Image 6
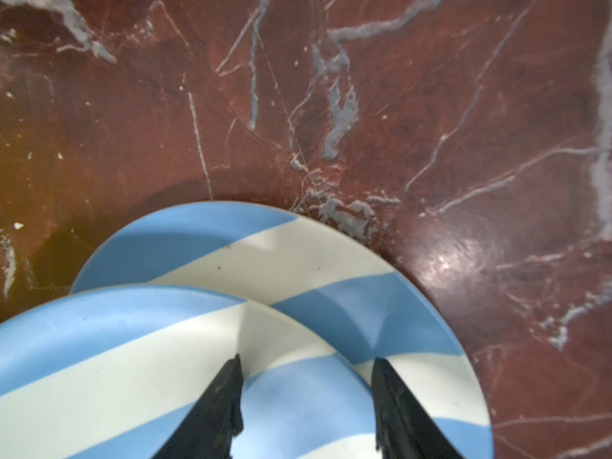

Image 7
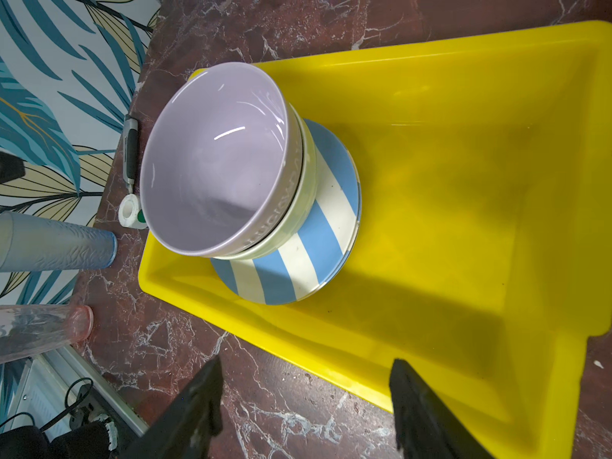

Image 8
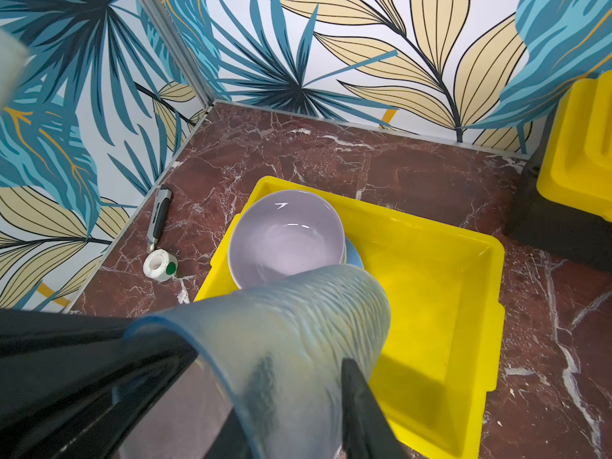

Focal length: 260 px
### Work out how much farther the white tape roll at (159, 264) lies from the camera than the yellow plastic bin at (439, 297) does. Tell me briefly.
Around 11.2 centimetres, I think.

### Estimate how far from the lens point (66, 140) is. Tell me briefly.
49.6 centimetres or so.

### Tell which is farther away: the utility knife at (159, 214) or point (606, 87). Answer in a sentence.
The utility knife at (159, 214) lies farther out.

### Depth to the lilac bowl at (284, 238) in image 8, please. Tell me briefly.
Maybe 39.3 centimetres.

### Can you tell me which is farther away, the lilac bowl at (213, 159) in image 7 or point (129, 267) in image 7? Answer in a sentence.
Point (129, 267) in image 7 is further away.

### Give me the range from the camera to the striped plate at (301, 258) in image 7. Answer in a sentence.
The striped plate at (301, 258) in image 7 sits about 27.2 centimetres away.

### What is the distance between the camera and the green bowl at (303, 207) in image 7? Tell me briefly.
22.2 centimetres from the camera.

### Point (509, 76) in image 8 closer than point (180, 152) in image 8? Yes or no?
yes

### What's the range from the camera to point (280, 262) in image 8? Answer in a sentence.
I'd say 38.8 centimetres.

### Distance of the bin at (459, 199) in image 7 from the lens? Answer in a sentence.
I'd estimate 25.0 centimetres.

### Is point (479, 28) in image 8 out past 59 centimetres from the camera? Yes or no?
no

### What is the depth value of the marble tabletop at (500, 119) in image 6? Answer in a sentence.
It's roughly 8.2 centimetres from the lens.

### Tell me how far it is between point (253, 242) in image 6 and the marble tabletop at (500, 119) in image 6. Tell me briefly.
Just about 9.3 centimetres.

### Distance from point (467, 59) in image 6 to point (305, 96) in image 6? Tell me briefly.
Straight line: 5.2 centimetres.

